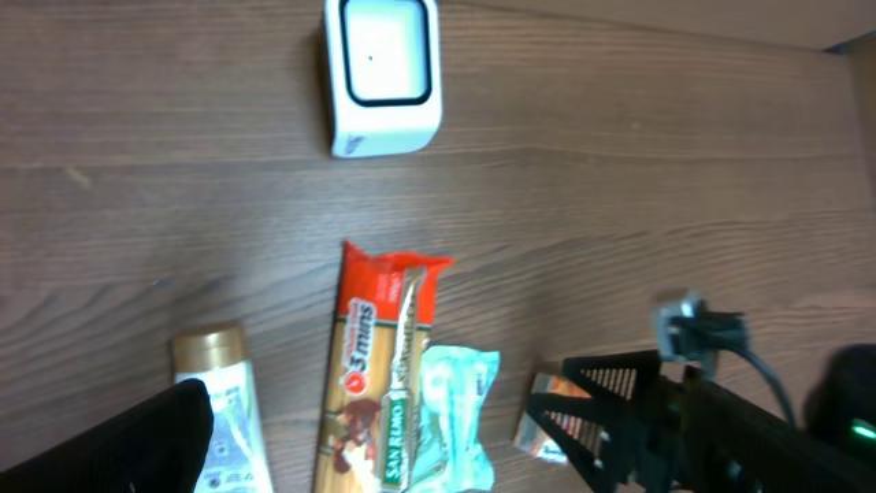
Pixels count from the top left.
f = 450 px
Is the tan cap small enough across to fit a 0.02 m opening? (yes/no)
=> No.
